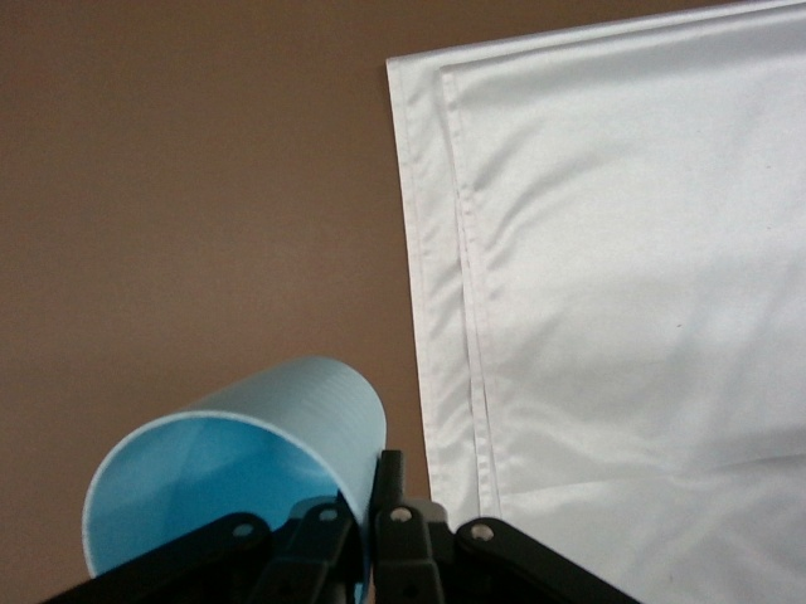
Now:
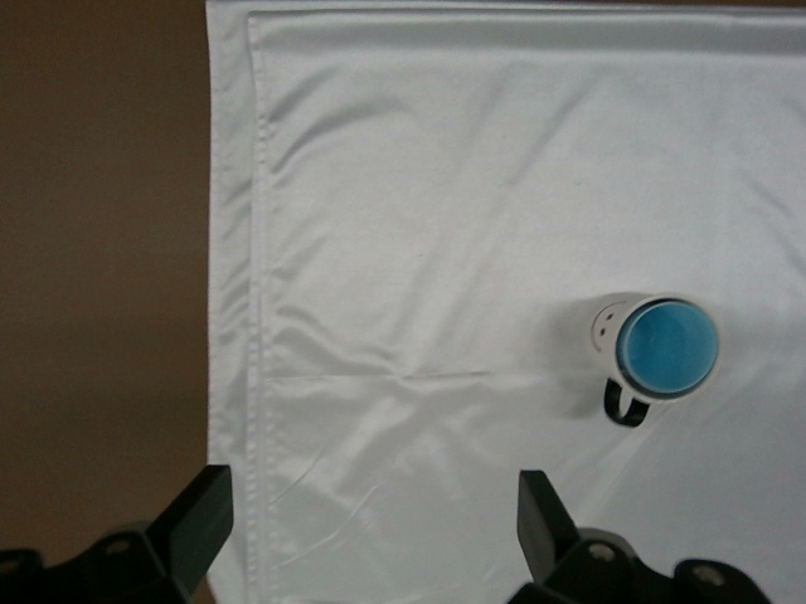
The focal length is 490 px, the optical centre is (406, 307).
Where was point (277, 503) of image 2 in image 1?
out of view
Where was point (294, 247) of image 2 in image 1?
[520, 335]
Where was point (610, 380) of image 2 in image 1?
out of view
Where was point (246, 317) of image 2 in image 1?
[470, 426]
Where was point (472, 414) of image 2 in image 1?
[768, 512]
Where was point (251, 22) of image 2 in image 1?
[446, 78]
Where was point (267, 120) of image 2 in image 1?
[471, 189]
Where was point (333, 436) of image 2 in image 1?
[593, 555]
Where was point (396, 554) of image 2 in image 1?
out of view
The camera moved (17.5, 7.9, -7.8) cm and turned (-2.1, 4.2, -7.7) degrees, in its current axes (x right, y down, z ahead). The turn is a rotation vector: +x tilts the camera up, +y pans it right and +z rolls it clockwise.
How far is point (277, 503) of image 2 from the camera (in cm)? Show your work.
In image 1: out of view, so can't triangulate
Depth ≈ 51.2 cm
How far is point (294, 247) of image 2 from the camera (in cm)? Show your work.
In image 1: (520, 335)
Lens distortion: small
Without the rotation = (520, 335) rotated by (2.1, -4.2, 7.7) degrees = (479, 329)
Parallax in x = 479 - 294 = 185 px
Pixels from centre = 479 - 406 = 73 px
Depth = (focal length × move right - pixels from centre × move ahead) / parallax = (490 × 17.5 - 73 × (-7.8)) / 185 = (8575 - (-569.4)) / 185 = 9144.4 / 185 = 49.4 cm
